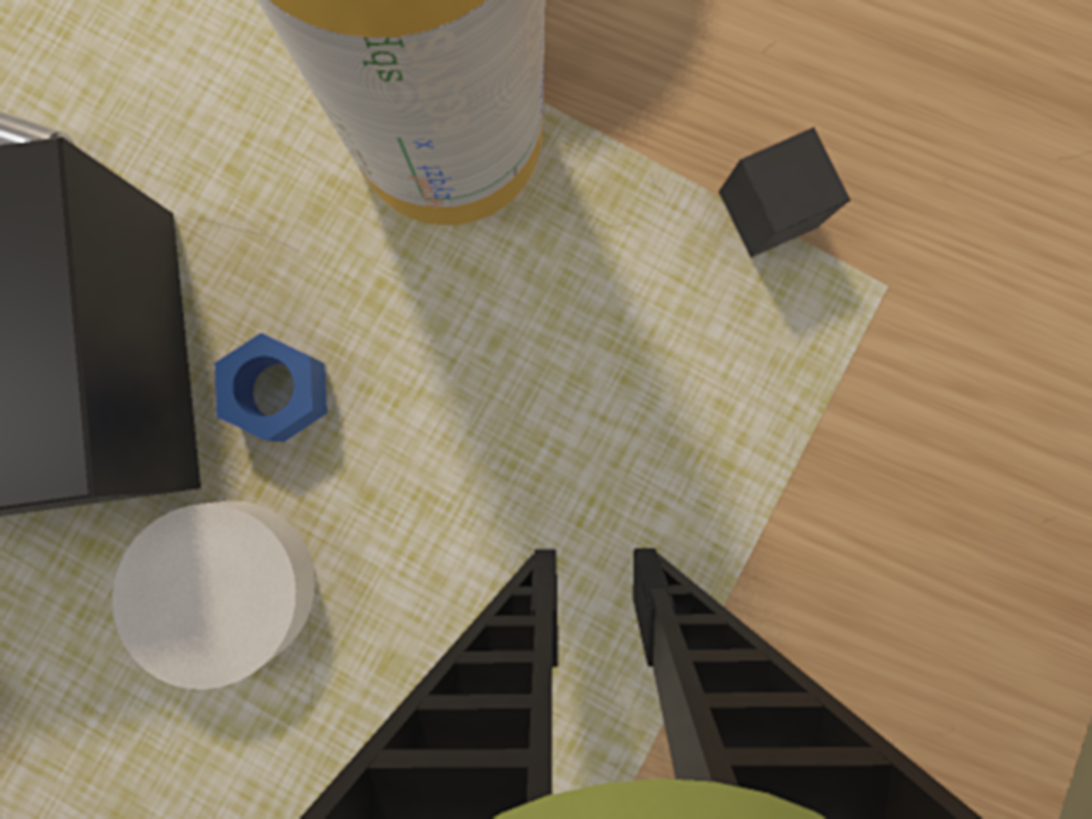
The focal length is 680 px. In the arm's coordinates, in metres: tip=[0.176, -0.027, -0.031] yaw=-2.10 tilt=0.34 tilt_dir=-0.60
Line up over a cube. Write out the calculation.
Cube: at (782, 191)
Going straight down, the gripper lands at: (586, 558)
Error right in the picture: about 0.052 m
Error up in the picture: about 0.099 m
Picture right, in the arm's axes = (cos(yaw), sin(yaw)) = (cos(-2.10), sin(-2.10)) = (-0.505, -0.863)
Picture up, in the arm's axes = (-sin(yaw), cos(yaw)) = (0.863, -0.505)
Move = error right * picture right + error up * picture up = 0.052 * (-0.505, -0.863) + 0.099 * (0.863, -0.505) = (0.059, -0.095) m
Target = tip + move = (0.176, -0.027) + (0.059, -0.095) = (0.235, -0.122) m
Distance to move = sqrt(0.059^2 + (-0.095)^2) = 0.112 m
Lined up already (within 0.02 m)? 0.112 >= 0.02, so no
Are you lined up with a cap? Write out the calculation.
Cap: at (212, 592)
Going straight down, the gripper lands at: (586, 558)
Error right in the picture: about -0.099 m
Error up in the picture: about -0.006 m
Picture right, in the arm's axes = (cos(yaw), sin(yaw)) = (cos(-2.10), sin(-2.10)) = (-0.505, -0.863)
Picture up, in the arm's axes = (-sin(yaw), cos(yaw)) = (0.863, -0.505)
Move = error right * picture right + error up * picture up = -0.099 * (-0.505, -0.863) + (-0.006) * (0.863, -0.505) = (0.045, 0.088) m
Target = tip + move = (0.176, -0.027) + (0.045, 0.088) = (0.221, 0.061) m
Distance to move = sqrt(0.045^2 + 0.088^2) = 0.099 m
Lined up (within 0.02 m)? 0.099 >= 0.02, so no
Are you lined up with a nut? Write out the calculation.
Nut: at (243, 381)
Going straight down, the gripper lands at: (586, 558)
Error right in the picture: about -0.096 m
Error up in the picture: about 0.051 m
Picture right, in the arm's axes = (cos(yaw), sin(yaw)) = (cos(-2.10), sin(-2.10)) = (-0.505, -0.863)
Picture up, in the arm's axes = (-sin(yaw), cos(yaw)) = (0.863, -0.505)
Move = error right * picture right + error up * picture up = -0.096 * (-0.505, -0.863) + 0.051 * (0.863, -0.505) = (0.092, 0.057) m
Target = tip + move = (0.176, -0.027) + (0.092, 0.057) = (0.268, 0.030) m
Distance to move = sqrt(0.092^2 + 0.057^2) = 0.108 m
Lined up (within 0.02 m)? 0.108 >= 0.02, so no
